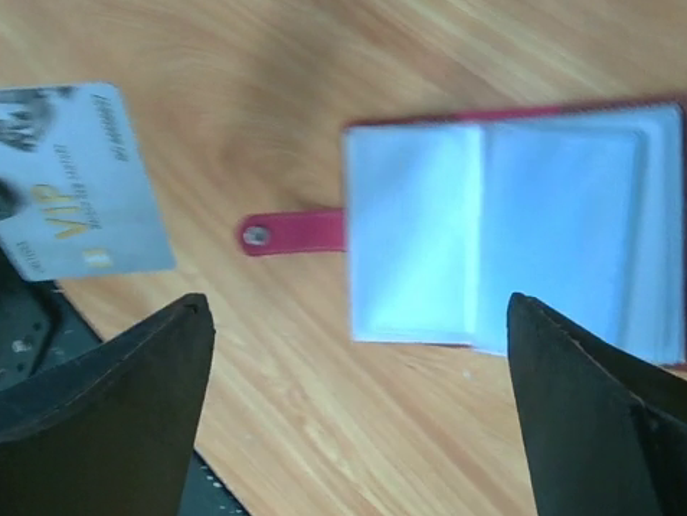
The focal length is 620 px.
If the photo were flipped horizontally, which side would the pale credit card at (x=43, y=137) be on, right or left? right
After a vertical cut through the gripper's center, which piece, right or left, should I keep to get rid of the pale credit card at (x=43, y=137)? right
